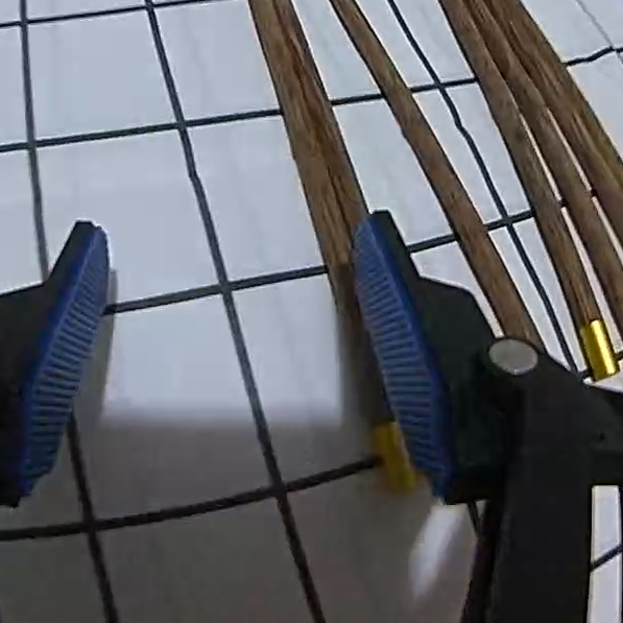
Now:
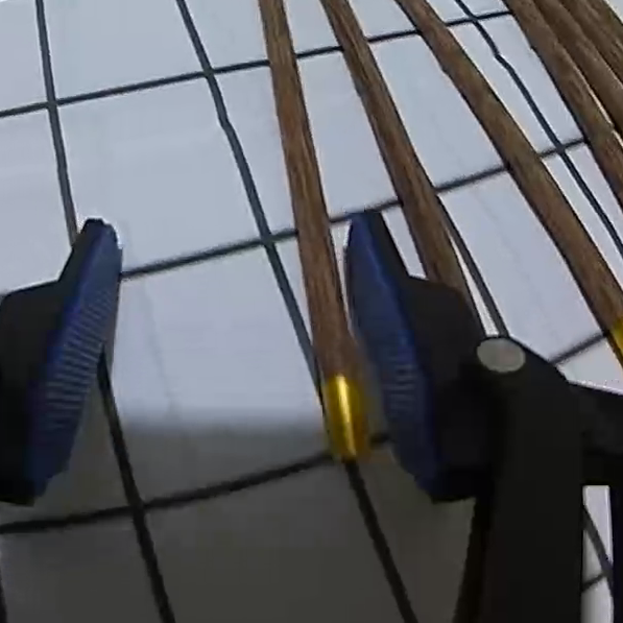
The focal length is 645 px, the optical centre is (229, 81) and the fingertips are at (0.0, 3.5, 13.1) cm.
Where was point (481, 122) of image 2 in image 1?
[435, 191]
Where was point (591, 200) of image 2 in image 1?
[531, 275]
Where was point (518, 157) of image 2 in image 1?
[466, 228]
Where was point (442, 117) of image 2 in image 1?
[398, 184]
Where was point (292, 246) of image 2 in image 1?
[248, 295]
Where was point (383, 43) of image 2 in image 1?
[347, 106]
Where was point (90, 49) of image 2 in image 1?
[70, 91]
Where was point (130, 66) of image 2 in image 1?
[108, 112]
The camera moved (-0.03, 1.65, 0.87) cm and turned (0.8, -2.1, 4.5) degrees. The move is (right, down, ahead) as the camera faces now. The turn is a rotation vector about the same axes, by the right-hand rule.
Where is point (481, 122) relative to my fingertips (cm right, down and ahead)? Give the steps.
Match in image 1: (435, 191)
Lens distortion: large, but it has little effect on this depth
Without the rotation = (435, 191) rotated by (-0.8, 2.1, -4.5) degrees = (470, 184)
Disparity in y = 184 − 122 = 62 px
Pixels from centre = 184 − 81 = 103 px
Depth = (focal length × move down − pixels from centre × move ahead) ÷ disparity = (645 × 1.65 − 103 × 0.87) ÷ 62 = (1064.25 − 89.61) ÷ 62 = 974.64 ÷ 62 = 15.7 cm
Right of the camera ≈ 6.5 cm
Down from the camera ≈ 1.0 cm
Offset = (right, down, depth) − fingertips = (6.5, 1.0, 15.7) − (0.0, 3.5, 13.1) = (6.5, -2.5, 2.6) cm
Between the fingers? no
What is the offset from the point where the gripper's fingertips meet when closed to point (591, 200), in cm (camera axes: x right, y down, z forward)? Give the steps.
Match in image 1: (531, 275)
Lens distortion: too large to triangulate
Estimated depth ≈ 13.7 cm
Right of the camera ≈ 8.8 cm
Down from the camera ≈ 2.9 cm
Offset = (right, down, depth) − fingertips = (8.8, 2.9, 13.7) − (0.0, 3.5, 13.1) = (8.8, -0.6, 0.6) cm
Between the fingers? no
